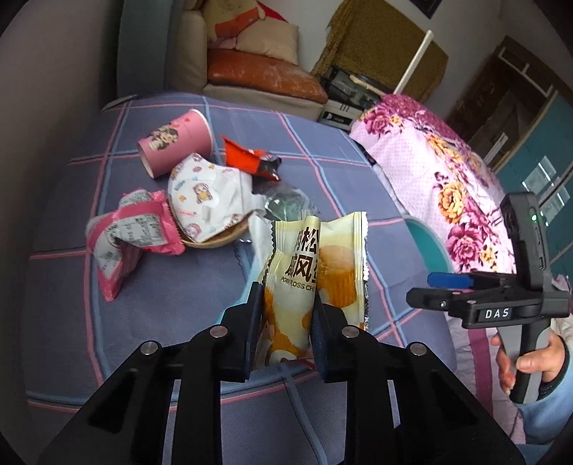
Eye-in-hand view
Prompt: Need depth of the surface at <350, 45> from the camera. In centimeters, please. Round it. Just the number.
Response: 120

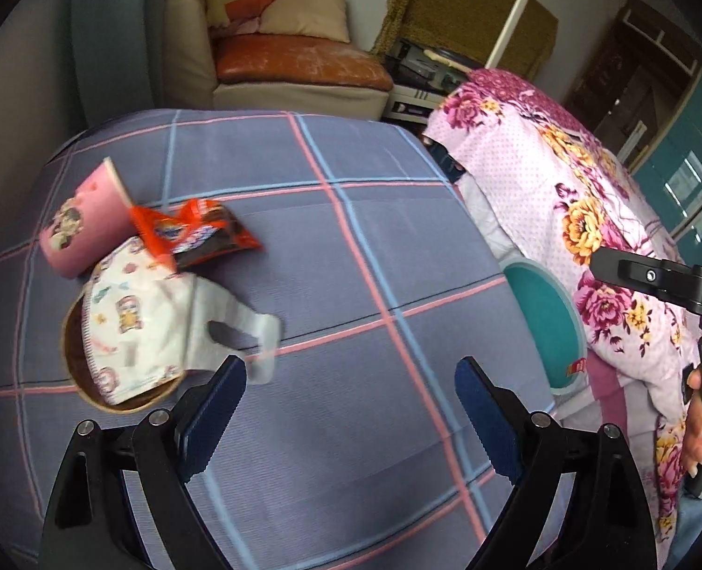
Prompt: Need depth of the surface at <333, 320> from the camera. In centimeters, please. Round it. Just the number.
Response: 21

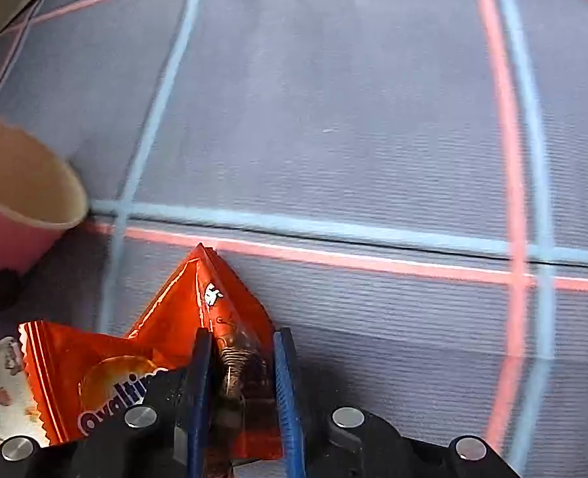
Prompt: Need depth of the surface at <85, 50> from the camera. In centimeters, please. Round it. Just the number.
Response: 21

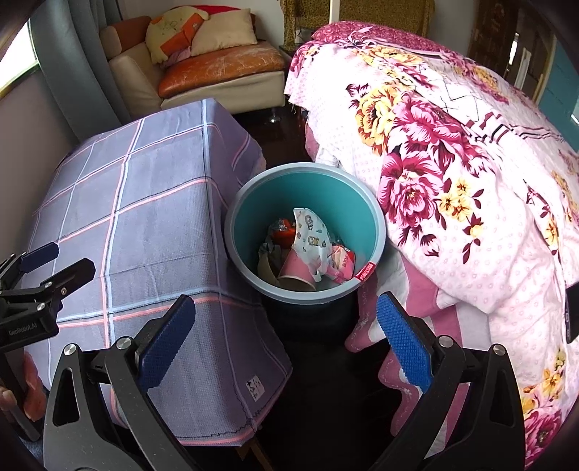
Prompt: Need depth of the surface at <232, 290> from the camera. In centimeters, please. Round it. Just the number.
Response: 28

